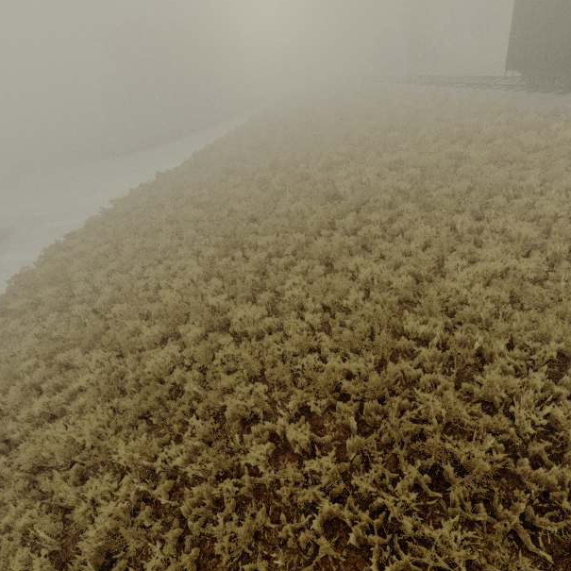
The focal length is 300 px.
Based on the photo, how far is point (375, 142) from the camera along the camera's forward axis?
1699 cm

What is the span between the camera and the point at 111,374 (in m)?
7.13

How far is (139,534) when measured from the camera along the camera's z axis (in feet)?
14.3

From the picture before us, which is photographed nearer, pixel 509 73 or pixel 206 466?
pixel 206 466

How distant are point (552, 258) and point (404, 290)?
3.36 metres

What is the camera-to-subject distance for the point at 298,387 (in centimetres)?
581

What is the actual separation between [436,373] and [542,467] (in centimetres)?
177

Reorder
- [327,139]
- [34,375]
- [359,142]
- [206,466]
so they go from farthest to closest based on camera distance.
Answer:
[327,139] → [359,142] → [34,375] → [206,466]

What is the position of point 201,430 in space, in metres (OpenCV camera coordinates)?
(-1.43, 2.48, 5.16)

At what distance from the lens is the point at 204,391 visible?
6.16 meters

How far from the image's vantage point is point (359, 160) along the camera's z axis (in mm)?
14856

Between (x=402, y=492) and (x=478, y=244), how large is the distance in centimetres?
647

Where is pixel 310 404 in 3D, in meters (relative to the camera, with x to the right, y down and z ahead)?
(0.42, 2.03, 5.12)

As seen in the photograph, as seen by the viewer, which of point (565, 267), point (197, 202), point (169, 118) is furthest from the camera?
point (169, 118)

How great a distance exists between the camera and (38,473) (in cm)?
577

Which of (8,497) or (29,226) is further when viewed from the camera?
(29,226)

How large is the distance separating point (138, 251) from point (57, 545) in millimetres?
9873

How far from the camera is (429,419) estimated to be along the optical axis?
14.8 feet

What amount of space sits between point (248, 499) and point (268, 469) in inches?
19.6
